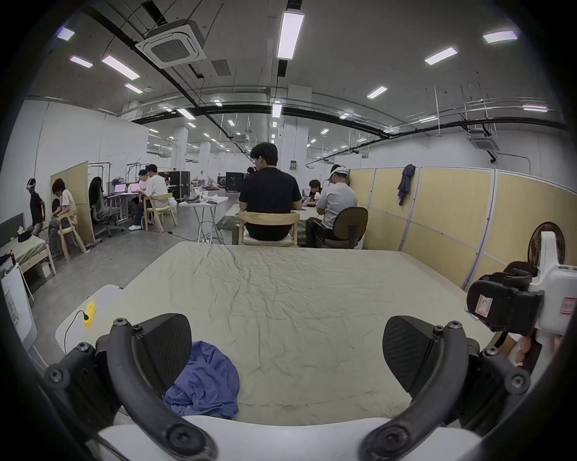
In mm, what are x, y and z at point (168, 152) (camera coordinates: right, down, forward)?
(-5449, -3562, 5959)

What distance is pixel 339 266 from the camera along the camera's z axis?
40.74 inches

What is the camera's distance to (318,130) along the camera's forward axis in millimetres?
6764

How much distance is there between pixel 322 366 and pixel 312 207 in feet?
10.151

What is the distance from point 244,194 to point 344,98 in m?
7.481

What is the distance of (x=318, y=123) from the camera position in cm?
643.2

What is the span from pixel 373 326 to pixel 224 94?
7.372m

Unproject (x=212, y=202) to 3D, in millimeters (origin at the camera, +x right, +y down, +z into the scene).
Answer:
(-822, -309, 1704)

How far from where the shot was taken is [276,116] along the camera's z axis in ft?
16.817

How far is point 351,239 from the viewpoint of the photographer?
5.671 ft

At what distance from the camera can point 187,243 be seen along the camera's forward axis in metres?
1.144

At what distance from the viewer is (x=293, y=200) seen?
151.6 cm

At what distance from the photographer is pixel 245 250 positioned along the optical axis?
1.148 metres

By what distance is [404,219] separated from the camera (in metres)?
1.797

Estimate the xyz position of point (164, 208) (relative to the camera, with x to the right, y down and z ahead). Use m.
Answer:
(-2.369, -0.447, 2.706)

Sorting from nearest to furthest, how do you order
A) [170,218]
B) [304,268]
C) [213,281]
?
[213,281] → [304,268] → [170,218]

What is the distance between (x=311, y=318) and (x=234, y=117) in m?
8.322

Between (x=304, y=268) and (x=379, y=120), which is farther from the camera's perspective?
(x=379, y=120)

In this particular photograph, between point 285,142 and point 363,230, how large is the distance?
5734 millimetres

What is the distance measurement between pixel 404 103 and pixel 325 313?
816.8 centimetres

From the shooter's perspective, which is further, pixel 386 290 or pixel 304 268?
pixel 304 268

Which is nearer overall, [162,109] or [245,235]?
[245,235]

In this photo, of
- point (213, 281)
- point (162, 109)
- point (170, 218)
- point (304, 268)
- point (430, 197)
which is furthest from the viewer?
point (162, 109)
